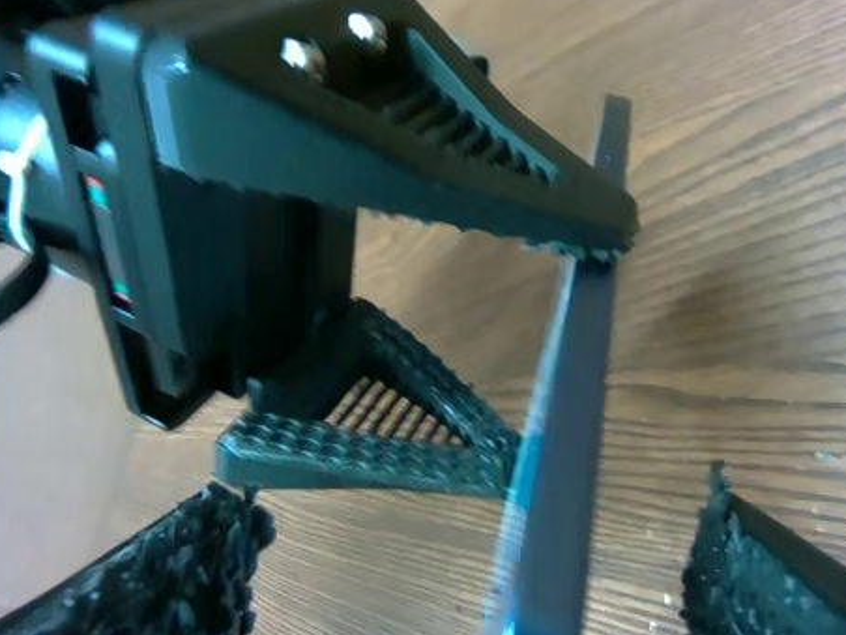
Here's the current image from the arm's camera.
Operator: What's the distance to the phone @ [569, 413] from the camera position? Report lengths in inches.
Robot: 3.3 inches
Operator: teleop check: sideways distance from claw to the phone @ [569, 413]? Report lengths in inches.
Robot: Right by 0.5 inches
